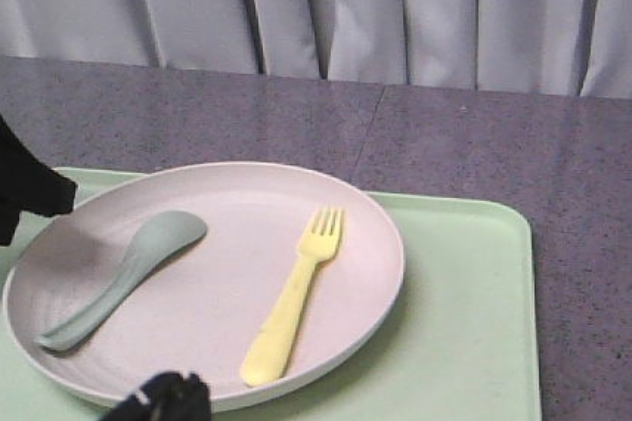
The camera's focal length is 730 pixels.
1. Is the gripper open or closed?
The gripper is open, with its two dark fingers apart.
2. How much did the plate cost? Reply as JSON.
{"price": null, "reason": "can't tell from the photo"}
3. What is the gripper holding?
The gripper doesn't appear to be holding anything.
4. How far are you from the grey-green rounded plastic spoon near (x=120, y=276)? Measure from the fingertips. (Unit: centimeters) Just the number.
37.4
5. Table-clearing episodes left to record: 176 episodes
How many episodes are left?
There are 176 episodes left to record.
